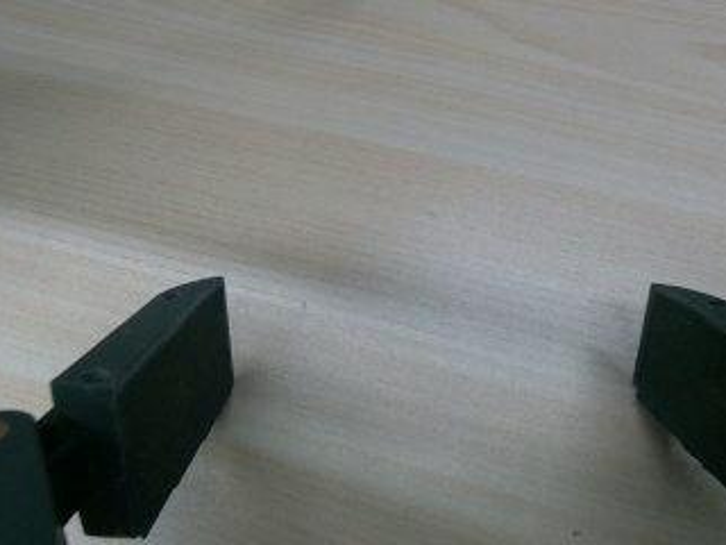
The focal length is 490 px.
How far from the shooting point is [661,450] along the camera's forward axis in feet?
0.430

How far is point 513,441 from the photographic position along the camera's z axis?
0.440 feet

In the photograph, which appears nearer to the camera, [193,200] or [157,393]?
[157,393]

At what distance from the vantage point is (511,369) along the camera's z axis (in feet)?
0.471

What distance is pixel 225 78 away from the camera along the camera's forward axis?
206 mm

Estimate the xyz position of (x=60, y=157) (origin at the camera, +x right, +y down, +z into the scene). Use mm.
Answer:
(-113, -43, 189)

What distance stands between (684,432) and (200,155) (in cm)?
17.2

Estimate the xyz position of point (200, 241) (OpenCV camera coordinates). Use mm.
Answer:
(-54, -10, 169)

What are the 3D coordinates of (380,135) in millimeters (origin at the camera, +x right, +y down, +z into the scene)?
(7, -53, 189)

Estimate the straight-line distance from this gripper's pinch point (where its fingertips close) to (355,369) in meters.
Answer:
0.044

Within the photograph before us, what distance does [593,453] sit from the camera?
0.431 ft

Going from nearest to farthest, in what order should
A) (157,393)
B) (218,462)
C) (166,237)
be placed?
(157,393), (218,462), (166,237)

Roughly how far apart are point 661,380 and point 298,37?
194 millimetres

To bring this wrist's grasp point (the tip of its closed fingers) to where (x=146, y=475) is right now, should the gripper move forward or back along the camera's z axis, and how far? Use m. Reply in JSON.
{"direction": "back", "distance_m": 0.034}

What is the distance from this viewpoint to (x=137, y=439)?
0.246 feet

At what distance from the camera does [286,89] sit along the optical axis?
20.2 centimetres

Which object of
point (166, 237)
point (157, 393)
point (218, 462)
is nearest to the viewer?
point (157, 393)

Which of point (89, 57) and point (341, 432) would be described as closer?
point (341, 432)

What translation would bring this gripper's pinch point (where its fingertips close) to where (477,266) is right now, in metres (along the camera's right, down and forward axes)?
(0.023, -0.008, 0.048)

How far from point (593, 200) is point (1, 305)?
200 millimetres

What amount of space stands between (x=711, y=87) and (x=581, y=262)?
0.109 meters

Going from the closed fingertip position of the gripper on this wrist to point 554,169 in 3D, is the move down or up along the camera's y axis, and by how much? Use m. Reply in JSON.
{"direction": "up", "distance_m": 0.044}

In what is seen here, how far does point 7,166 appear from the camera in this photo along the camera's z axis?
188mm

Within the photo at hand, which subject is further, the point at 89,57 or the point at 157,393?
the point at 89,57

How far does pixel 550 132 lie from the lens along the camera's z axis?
0.612 ft

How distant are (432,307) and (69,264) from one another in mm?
120
